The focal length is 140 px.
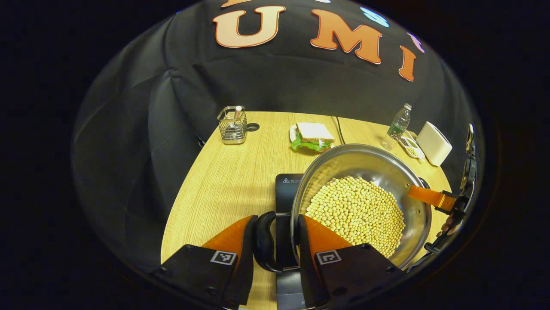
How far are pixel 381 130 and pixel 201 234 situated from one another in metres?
0.824

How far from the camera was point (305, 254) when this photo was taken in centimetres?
6.5

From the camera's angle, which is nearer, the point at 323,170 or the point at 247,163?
the point at 323,170

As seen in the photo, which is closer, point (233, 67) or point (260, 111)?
point (233, 67)

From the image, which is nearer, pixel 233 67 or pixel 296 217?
pixel 296 217

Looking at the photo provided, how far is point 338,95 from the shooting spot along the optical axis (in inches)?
21.57

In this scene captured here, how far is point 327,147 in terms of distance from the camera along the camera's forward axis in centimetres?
38.4

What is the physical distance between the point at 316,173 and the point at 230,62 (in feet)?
2.019

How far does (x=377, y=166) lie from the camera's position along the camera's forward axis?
0.695 ft

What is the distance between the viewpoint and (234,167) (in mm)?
359

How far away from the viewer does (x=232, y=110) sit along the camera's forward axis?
419 mm

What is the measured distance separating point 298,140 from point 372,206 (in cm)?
29.3

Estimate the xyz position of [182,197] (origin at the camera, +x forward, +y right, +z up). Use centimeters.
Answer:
(27.1, -22.6, -11.5)

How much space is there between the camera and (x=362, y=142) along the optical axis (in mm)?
447

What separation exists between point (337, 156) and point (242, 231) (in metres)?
0.178

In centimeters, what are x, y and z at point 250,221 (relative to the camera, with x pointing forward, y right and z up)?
(12.0, -2.4, -7.3)

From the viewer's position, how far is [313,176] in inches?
7.09

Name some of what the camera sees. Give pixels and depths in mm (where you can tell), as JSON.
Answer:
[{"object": "steel pot", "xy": [356, 159], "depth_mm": 216}, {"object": "wire basket", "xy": [233, 125]}, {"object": "plate", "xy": [293, 133], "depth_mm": 462}, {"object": "black induction cooktop", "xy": [287, 189], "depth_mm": 252}, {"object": "water bottle", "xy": [399, 122]}, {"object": "wooden table", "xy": [223, 181], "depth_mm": 321}]
